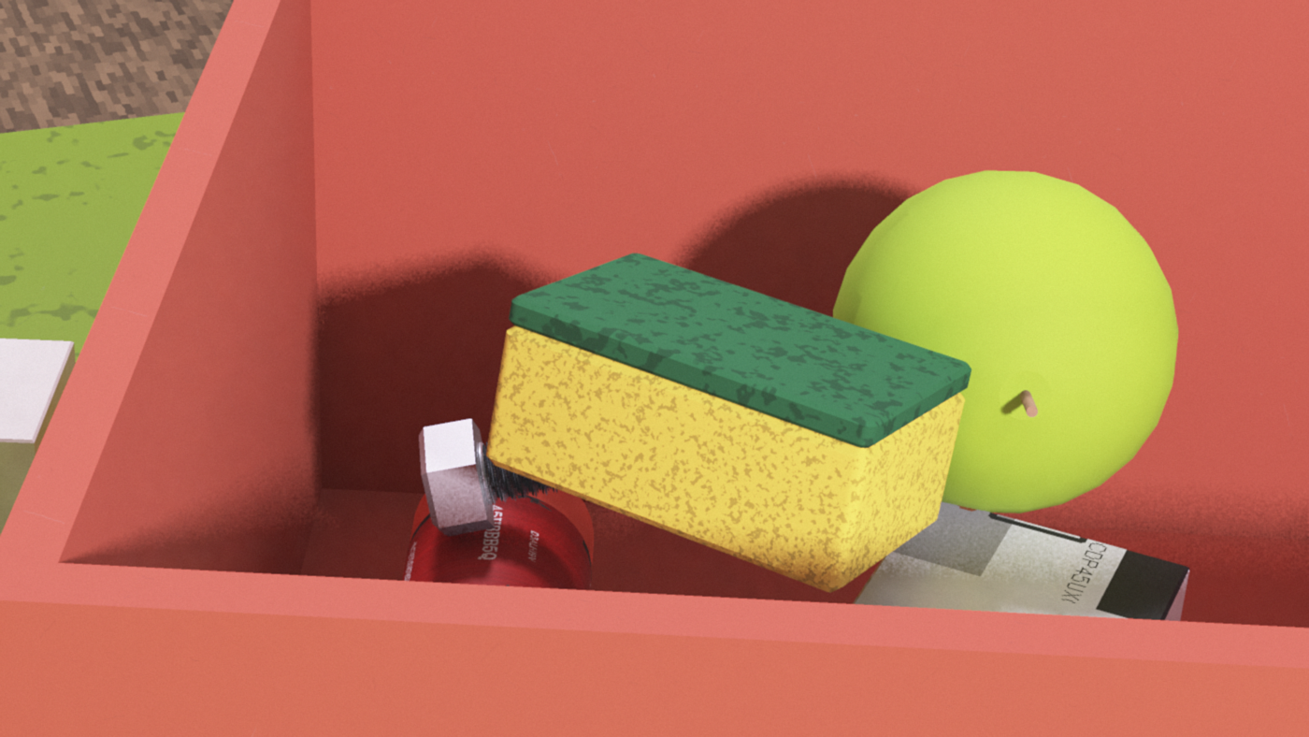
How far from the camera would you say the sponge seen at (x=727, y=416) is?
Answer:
522 mm.
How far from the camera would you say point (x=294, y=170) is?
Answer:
638 mm.
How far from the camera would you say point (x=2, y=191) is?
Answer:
882 mm.
